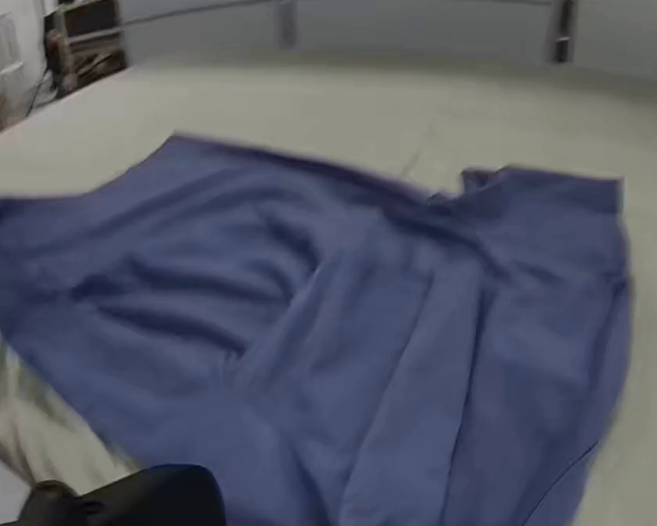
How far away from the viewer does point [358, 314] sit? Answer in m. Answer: 0.323 m
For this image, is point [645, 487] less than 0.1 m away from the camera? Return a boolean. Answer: false
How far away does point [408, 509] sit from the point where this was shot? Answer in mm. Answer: 205 mm
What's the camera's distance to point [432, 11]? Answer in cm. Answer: 133.3 cm
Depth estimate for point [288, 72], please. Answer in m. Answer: 0.910 m
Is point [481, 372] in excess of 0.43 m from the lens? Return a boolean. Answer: false
